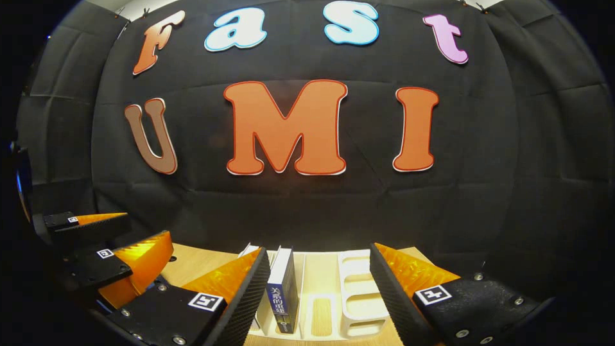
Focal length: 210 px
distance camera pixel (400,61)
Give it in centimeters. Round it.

49

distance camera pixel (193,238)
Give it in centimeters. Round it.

69

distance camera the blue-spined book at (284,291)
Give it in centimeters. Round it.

29

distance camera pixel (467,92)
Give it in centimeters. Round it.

51

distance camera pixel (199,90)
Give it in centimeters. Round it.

52

